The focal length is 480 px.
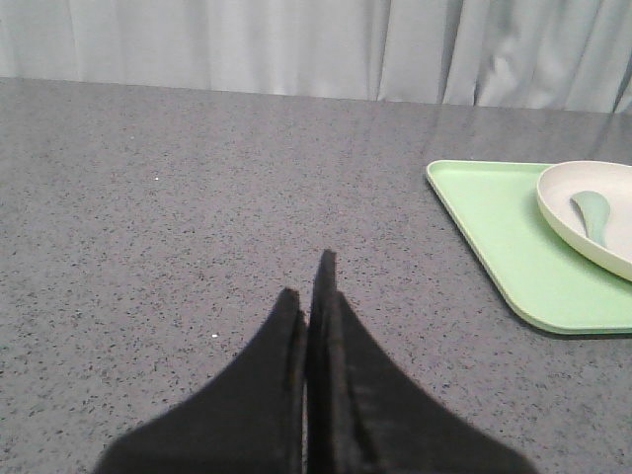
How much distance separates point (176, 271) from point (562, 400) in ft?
0.928

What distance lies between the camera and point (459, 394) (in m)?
0.305

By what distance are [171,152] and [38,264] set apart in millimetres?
212

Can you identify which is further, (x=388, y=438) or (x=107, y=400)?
(x=107, y=400)

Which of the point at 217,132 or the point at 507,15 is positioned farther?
the point at 507,15

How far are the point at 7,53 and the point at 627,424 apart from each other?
0.797 meters

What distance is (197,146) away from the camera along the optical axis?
0.565m

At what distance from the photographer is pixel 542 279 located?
1.350 ft

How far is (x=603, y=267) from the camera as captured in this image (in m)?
0.421

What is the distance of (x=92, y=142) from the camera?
547 millimetres

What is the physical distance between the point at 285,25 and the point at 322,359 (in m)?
0.671

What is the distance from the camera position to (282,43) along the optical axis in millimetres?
709

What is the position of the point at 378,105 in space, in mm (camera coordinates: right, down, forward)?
(97, -172, 757)

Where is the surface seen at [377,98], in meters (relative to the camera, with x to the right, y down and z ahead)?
(0.097, -0.185, 0.769)

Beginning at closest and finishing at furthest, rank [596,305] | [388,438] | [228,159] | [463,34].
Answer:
[388,438]
[596,305]
[228,159]
[463,34]

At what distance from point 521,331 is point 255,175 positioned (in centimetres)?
30.0

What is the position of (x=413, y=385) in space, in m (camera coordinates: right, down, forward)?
(0.015, 0.027, 0.078)

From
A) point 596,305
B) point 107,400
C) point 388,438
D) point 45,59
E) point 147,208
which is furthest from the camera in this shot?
point 45,59

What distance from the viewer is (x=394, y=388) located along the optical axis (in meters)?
0.076

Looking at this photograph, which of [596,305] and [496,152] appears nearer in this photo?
[596,305]

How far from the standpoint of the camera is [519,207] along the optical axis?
0.514 meters

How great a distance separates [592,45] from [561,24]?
7.0 centimetres

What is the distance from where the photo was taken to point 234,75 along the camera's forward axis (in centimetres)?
72.6
